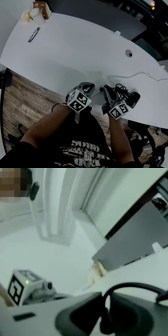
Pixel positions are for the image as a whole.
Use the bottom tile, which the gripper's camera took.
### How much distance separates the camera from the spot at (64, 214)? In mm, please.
~1364 mm.

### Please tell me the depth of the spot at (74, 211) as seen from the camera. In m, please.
~1.135 m.

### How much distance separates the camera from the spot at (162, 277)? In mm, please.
~136 mm.

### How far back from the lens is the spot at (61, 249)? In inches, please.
~66.7 in.

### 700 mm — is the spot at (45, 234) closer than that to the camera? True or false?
False.

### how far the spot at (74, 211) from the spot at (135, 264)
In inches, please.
~44.0 in.

